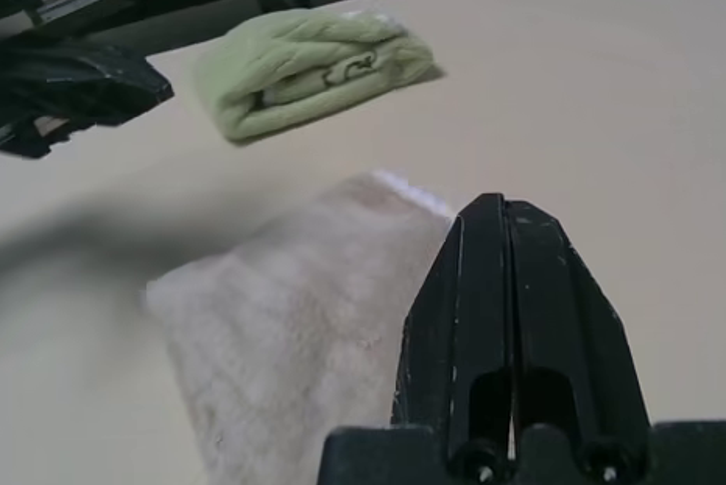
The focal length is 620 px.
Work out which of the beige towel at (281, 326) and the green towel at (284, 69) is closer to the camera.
The beige towel.
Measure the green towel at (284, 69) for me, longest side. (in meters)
Approx. 0.164m.
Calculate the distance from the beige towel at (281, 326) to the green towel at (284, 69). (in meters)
Approx. 0.242m.
